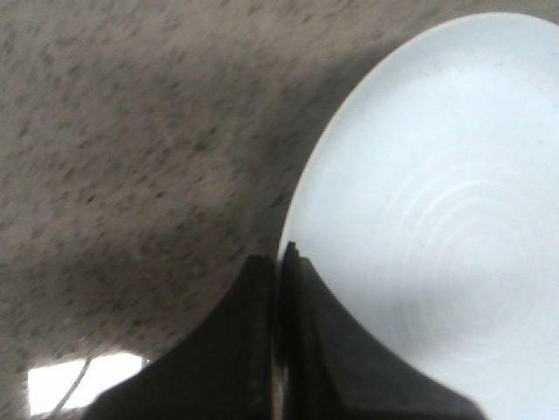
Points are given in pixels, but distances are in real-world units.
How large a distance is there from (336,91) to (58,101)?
0.367 feet

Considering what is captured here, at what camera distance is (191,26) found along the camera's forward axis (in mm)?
178

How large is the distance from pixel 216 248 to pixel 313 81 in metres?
0.082

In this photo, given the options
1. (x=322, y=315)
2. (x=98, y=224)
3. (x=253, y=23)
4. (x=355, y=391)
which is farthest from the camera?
(x=253, y=23)

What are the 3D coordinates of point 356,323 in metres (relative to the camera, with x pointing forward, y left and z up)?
(0.086, -0.015, -0.027)

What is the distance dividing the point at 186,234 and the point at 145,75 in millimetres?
65

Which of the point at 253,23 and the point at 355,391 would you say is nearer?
the point at 355,391

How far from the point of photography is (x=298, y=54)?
0.186 m

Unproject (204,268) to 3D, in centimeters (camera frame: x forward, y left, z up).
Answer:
(16.8, 3.0, -3.0)

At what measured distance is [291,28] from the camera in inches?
7.33

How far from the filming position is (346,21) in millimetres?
192

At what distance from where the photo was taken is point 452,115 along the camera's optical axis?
6.87 inches

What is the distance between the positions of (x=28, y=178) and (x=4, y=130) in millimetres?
20

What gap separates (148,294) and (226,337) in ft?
0.312

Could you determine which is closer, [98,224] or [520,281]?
[98,224]

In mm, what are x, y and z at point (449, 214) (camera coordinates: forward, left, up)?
(175, -69, -10)

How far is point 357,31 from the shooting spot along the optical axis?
193 mm

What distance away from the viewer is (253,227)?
174mm

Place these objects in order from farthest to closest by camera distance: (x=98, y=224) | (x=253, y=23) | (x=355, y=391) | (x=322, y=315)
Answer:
1. (x=253, y=23)
2. (x=98, y=224)
3. (x=322, y=315)
4. (x=355, y=391)

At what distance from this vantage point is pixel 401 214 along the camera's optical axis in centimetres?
16.9

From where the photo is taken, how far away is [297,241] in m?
0.153

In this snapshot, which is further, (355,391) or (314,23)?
(314,23)

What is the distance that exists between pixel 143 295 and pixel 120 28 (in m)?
0.105
